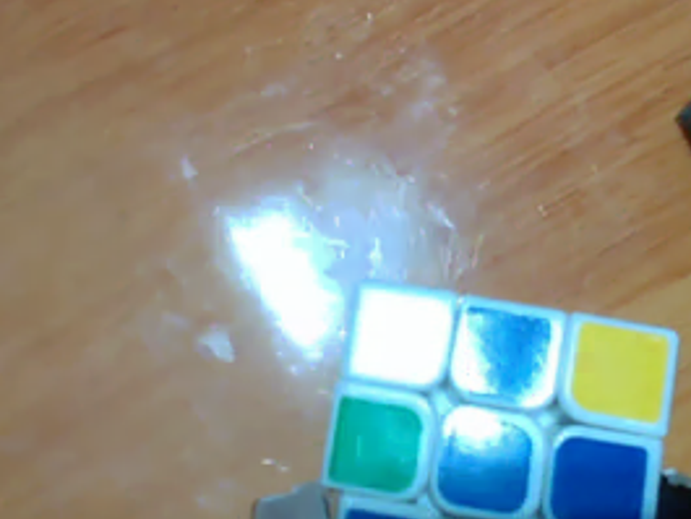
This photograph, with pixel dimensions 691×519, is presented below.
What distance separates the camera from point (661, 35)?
0.930 ft

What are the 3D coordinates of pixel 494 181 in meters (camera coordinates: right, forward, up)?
(0.035, 0.278, 0.018)

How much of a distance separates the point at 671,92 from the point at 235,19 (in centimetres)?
10.4

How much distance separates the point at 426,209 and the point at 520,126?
0.030 meters

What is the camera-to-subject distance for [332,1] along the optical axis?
28.4 cm

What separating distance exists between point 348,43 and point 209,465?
10.5 centimetres

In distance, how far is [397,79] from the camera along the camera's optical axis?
0.281 metres

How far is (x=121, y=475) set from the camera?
0.881 feet

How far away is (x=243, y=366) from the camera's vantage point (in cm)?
27.2

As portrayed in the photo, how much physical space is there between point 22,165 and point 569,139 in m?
0.130

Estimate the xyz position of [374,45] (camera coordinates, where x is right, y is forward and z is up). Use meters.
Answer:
(0.007, 0.282, 0.051)

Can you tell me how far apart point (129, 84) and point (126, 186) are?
0.98 inches

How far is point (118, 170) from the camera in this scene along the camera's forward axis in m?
0.278

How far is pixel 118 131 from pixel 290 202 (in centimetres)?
4.5

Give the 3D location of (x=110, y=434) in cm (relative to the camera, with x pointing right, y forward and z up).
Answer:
(-5.4, 27.0, -4.0)

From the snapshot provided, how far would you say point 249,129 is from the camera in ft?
0.917

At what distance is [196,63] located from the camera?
282 mm

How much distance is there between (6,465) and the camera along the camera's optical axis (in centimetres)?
26.9
